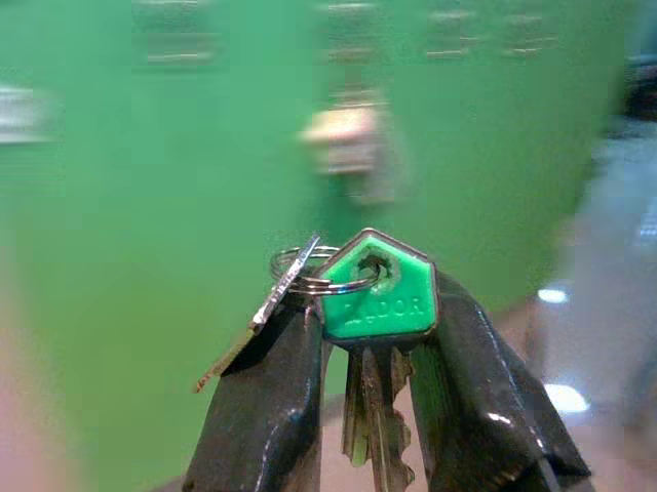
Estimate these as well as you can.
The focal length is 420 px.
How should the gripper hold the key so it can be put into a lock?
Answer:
Grip it firmly by its head, keeping the blade clear and pointing straight at the lock.
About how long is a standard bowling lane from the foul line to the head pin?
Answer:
It is 60 feet, or about 18.3 metres.
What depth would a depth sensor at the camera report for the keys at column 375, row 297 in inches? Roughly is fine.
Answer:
3in.
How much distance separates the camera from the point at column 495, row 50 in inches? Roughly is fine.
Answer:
13in.
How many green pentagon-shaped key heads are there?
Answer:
There is one green pentagon-shaped key head.
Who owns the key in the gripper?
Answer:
I can't tell who owns the key from the photo.
